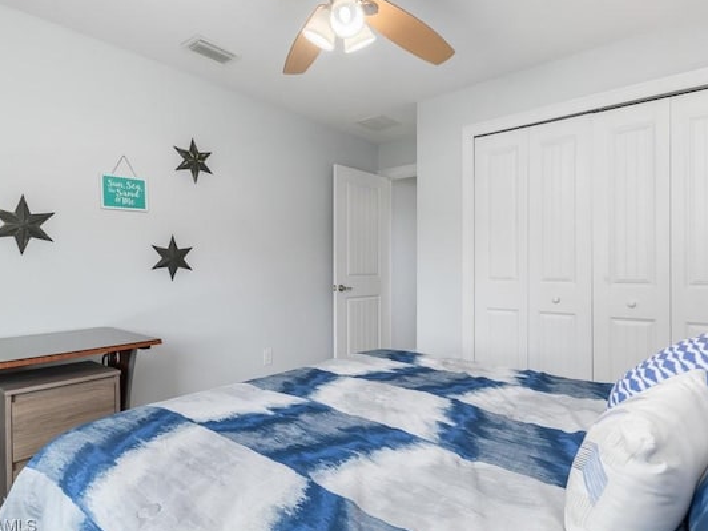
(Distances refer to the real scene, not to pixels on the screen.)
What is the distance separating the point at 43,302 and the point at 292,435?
6.51 feet

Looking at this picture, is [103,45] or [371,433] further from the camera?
[103,45]

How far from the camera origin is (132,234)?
2.71 meters

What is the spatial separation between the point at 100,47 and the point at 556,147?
2.93 m

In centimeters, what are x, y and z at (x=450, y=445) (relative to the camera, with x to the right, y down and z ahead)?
(25, 46, 106)

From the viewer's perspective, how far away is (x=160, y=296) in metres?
2.85

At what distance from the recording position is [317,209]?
3.94 metres

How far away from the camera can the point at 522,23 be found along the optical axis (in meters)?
2.27

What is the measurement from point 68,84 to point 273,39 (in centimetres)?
120

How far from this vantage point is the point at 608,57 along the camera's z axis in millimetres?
2491

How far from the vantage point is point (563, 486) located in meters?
0.85

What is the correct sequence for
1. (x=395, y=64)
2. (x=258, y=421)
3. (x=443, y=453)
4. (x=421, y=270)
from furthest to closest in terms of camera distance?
1. (x=421, y=270)
2. (x=395, y=64)
3. (x=258, y=421)
4. (x=443, y=453)

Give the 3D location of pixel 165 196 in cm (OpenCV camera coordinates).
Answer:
(-128, -47, 287)

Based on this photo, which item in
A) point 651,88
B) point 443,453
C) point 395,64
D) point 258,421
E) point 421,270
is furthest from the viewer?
point 421,270

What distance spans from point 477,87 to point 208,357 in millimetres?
2833

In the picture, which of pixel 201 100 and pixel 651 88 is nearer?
pixel 651 88

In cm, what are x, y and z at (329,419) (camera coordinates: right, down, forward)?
(-7, 45, 123)

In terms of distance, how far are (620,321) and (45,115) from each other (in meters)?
3.53

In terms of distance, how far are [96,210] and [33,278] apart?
1.63 feet

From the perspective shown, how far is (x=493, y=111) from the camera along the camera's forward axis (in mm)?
2987

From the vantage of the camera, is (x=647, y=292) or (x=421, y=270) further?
(x=421, y=270)

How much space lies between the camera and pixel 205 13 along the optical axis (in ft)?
7.34

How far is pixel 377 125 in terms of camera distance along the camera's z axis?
3.96 metres
